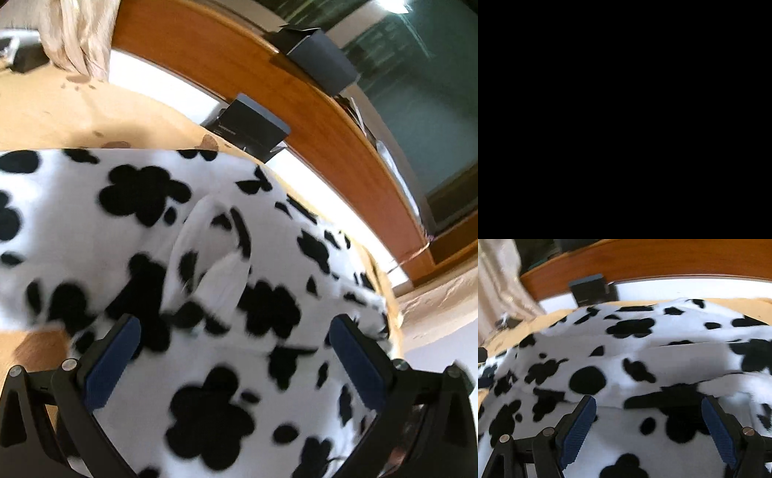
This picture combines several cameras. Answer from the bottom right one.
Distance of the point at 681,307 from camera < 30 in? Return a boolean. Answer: True
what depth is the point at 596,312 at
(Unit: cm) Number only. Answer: 33.8
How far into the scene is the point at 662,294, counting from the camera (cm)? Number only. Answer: 36.0
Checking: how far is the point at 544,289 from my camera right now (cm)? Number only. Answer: 47.1
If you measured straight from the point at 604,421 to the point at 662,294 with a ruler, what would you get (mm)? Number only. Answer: 309
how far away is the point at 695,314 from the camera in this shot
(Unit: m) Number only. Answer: 0.246
